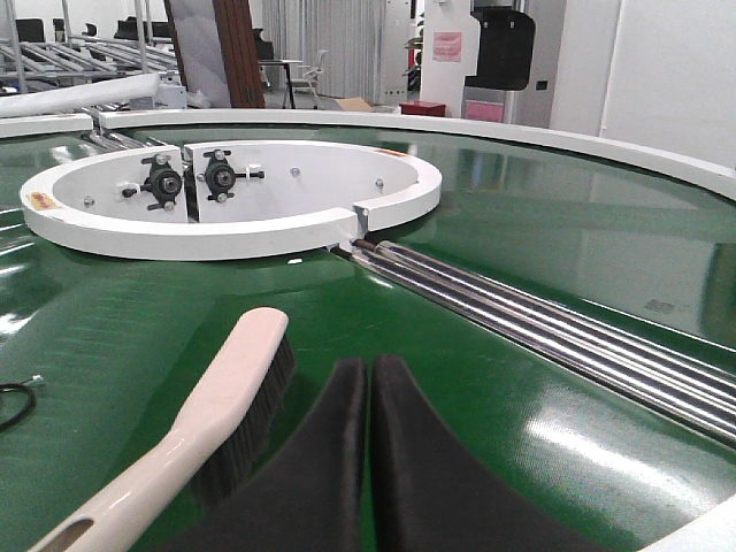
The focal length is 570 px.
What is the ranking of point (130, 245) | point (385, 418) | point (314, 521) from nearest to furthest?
point (314, 521) → point (385, 418) → point (130, 245)

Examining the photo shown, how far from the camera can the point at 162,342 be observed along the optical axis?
495 millimetres

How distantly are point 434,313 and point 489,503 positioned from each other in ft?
1.499

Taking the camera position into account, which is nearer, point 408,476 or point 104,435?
point 408,476

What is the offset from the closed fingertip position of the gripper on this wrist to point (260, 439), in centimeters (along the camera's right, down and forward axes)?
(-6.2, 7.9, 21.8)

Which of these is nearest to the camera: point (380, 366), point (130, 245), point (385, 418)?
point (385, 418)

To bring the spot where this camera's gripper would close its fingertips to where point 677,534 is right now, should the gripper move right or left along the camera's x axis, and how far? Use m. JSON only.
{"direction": "right", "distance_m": 0.144}

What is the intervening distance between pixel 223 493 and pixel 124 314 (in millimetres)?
304

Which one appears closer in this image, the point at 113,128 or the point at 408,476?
the point at 408,476

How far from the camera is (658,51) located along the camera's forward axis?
3.227 metres

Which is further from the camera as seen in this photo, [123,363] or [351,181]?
[351,181]

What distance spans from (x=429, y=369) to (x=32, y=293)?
1.334ft

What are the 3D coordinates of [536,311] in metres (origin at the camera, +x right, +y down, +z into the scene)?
(0.169, 0.055, 0.566)

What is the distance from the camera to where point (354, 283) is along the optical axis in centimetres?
61.7

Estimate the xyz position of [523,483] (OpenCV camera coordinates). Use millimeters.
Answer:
(93, 134, 337)

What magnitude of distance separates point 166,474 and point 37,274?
18.19 inches

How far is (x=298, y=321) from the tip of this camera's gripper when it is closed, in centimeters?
42.0

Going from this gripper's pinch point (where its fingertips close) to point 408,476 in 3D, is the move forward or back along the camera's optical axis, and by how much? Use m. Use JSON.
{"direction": "back", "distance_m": 0.043}

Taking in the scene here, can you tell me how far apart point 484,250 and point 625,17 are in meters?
3.220

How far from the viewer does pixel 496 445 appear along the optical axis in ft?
1.214

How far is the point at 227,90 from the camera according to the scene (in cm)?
213.5

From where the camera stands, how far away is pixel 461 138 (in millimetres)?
1548

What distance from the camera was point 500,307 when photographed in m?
0.572

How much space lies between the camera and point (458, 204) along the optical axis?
3.051ft

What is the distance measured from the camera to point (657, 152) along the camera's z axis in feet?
3.924

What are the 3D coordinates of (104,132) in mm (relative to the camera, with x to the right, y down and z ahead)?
(-670, -316, 1469)

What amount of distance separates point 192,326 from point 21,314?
0.533ft
